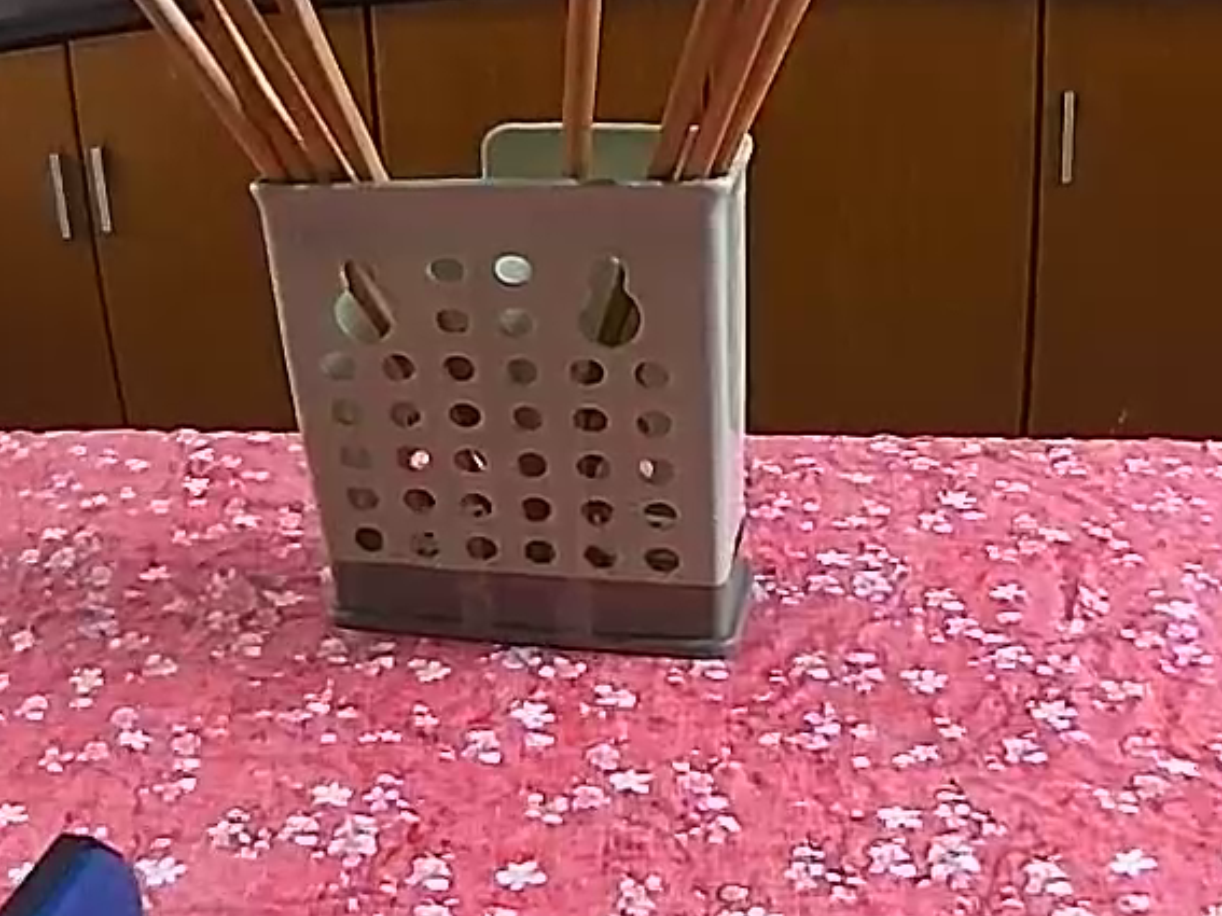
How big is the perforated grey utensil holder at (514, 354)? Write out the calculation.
Actual span ≈ 15.0 cm
Edges: (498, 128), (507, 641)
Apparent span = sqrt((507 - 498)^2 + (641 - 128)^2) = 513 px
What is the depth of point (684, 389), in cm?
34.5
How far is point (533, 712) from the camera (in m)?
0.357
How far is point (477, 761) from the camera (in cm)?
33.6
